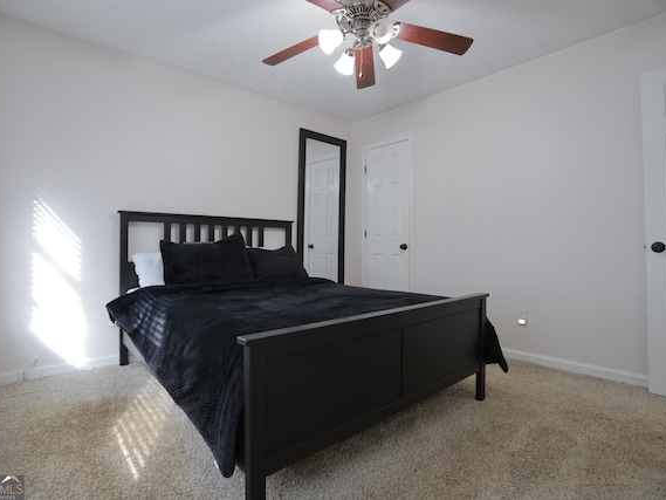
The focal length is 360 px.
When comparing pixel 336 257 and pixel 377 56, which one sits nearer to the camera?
pixel 377 56

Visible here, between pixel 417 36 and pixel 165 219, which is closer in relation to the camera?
pixel 417 36

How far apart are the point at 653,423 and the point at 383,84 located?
123 inches

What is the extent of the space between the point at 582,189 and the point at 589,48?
1039 millimetres

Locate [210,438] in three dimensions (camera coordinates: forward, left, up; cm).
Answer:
(123, 43, -66)

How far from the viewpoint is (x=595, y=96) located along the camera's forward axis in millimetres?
2675

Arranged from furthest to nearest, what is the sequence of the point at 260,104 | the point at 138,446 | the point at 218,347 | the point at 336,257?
the point at 336,257 → the point at 260,104 → the point at 138,446 → the point at 218,347

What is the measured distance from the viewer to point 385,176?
13.4 ft

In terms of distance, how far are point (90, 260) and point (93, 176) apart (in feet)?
2.09

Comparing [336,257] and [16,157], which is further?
[336,257]

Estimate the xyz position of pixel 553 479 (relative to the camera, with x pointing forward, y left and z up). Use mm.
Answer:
(1447, -878, -917)

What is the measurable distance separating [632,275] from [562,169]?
907 millimetres

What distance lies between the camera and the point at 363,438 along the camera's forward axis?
171 centimetres

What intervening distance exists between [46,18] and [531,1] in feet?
10.5

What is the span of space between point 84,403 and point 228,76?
110 inches

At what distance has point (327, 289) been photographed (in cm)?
261

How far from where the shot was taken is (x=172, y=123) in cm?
304

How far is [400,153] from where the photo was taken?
12.9ft

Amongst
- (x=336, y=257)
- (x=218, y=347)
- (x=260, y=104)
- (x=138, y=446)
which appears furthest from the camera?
(x=336, y=257)

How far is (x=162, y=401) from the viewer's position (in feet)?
6.90

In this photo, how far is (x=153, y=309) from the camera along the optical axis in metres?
1.98

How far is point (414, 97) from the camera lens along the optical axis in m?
3.70

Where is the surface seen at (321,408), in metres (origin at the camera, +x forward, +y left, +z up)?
(1.32, 0.04, -0.59)
